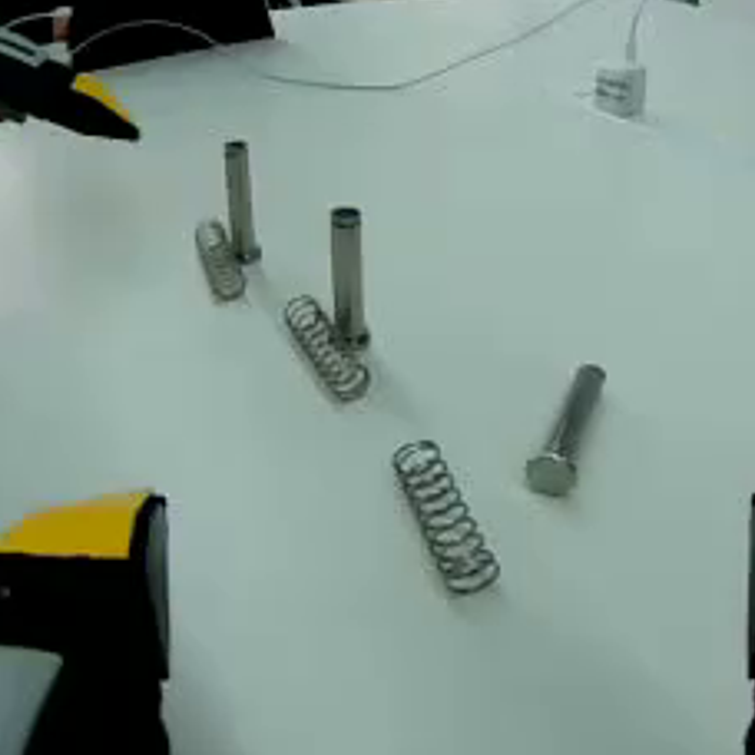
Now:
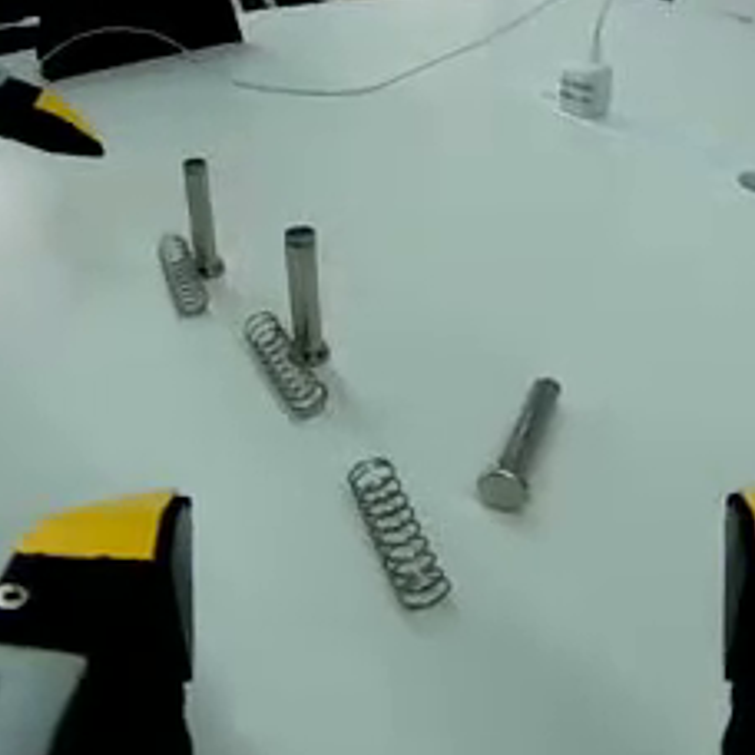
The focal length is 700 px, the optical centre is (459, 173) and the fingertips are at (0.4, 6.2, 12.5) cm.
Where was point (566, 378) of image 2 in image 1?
[609, 366]
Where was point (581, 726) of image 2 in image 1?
[621, 717]
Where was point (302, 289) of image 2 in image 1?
[346, 272]
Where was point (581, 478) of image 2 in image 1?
[622, 467]
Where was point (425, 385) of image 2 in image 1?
[466, 375]
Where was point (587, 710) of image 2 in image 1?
[628, 700]
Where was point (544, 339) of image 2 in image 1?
[577, 331]
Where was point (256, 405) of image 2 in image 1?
[296, 389]
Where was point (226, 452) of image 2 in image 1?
[263, 436]
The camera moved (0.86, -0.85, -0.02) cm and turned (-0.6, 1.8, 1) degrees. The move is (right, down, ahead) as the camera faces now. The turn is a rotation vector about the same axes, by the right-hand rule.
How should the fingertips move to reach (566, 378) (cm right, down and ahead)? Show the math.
Same point in image 1: (609, 366)
Lens distortion: small
Corrected for the turn = (609, 366) rotated by (0.6, -1.8, -1) degrees = (589, 355)
Parallax in x = 589 − 566 = 23 px
Pixels from centre = 589 − 459 = 130 px
Depth = (focal length × move right − pixels from centre × move ahead) / parallax = (700 × 0.86 − 130 × (-0.02)) / 23 = (602 − (-2.6)) / 23 = 604.6 / 23 = 26.3 cm
Right of the camera ≈ 4.2 cm
Down from the camera ≈ 8.0 cm
Offset = (right, down, depth) − fingertips = (4.2, 8.0, 26.3) − (0.4, 6.2, 12.5) = (3.8, 1.8, 13.8) cm
Between the fingers? no
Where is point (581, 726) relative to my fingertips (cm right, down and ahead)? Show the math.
Same point in image 1: (621, 717)
Lens distortion: too large to triangulate
Depth ≈ 13.6 cm
Right of the camera ≈ 3.1 cm
Down from the camera ≈ 14.2 cm
Offset = (right, down, depth) − fingertips = (3.1, 14.2, 13.6) − (0.4, 6.2, 12.5) = (2.7, 8.0, 1.1) cm
Between the fingers? no
